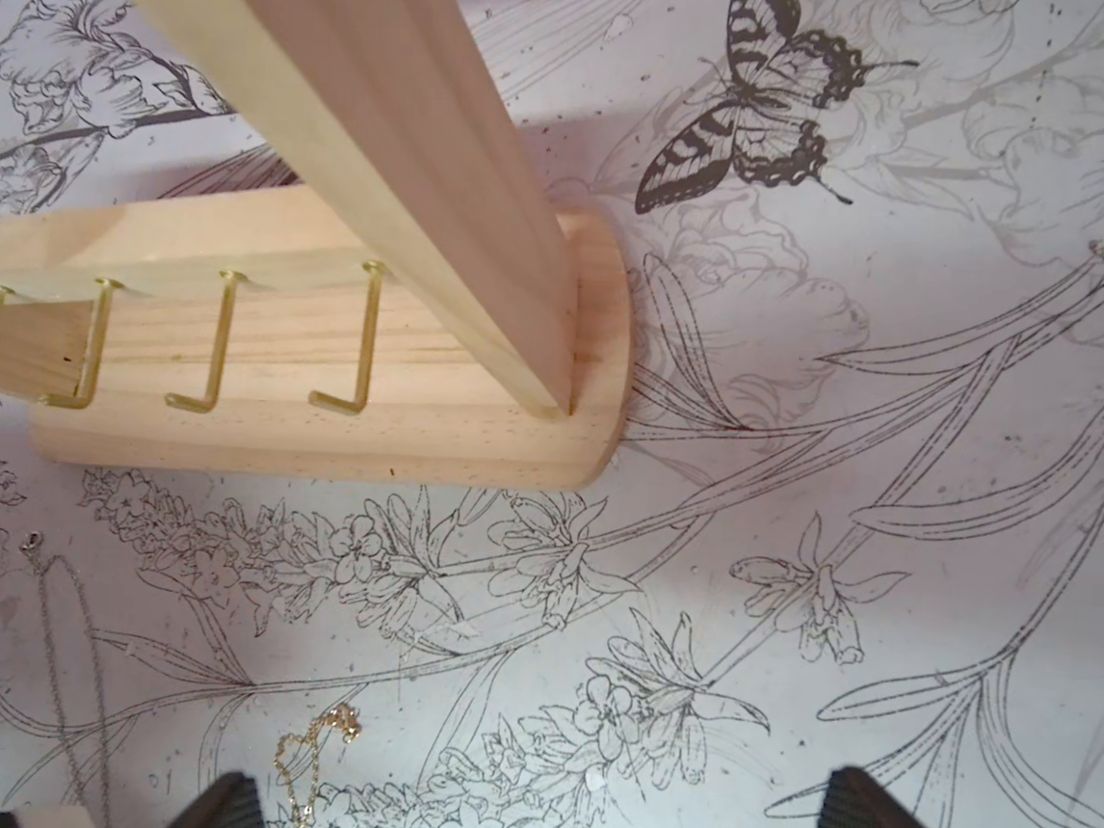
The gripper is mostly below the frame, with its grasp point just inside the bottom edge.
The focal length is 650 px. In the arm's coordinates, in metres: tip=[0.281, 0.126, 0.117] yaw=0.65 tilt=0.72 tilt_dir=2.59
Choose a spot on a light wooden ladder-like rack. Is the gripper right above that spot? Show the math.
Light wooden ladder-like rack: at (191, 321)
Spot straight below the gripper: (648, 694)
Offset right in the picture: about -0.174 m
Offset up in the picture: about 0.123 m
Picture right, in the arm's axes = (cos(yaw), sin(yaw)) = (cos(0.65), sin(0.65)) = (0.796, 0.605)
Picture up, in the arm's axes = (-sin(yaw), cos(yaw)) = (-0.605, 0.796)
Move = offset right * picture right + offset up * picture up = -0.174 * (0.796, 0.605) + 0.123 * (-0.605, 0.796) = (-0.213, -0.007) m
Goal = tip + move = (0.281, 0.126) + (-0.213, -0.007) = (0.068, 0.119) m
Distance to move = sqrt((-0.213)^2 + (-0.007)^2) = 0.213 m
Lined up (within 0.02 m)? 0.213 >= 0.02, so no
